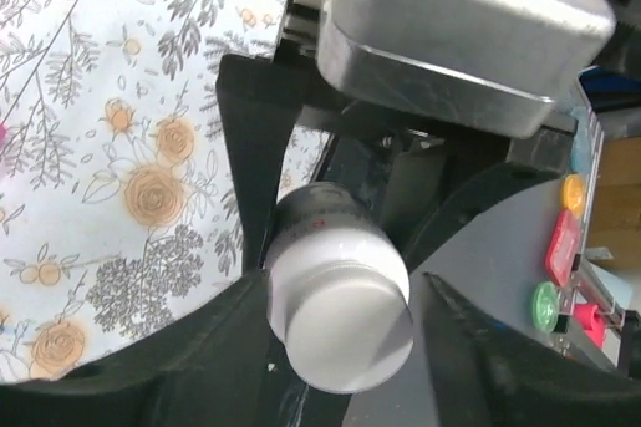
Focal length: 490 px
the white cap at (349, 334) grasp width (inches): 1.5
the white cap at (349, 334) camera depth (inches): 5.6
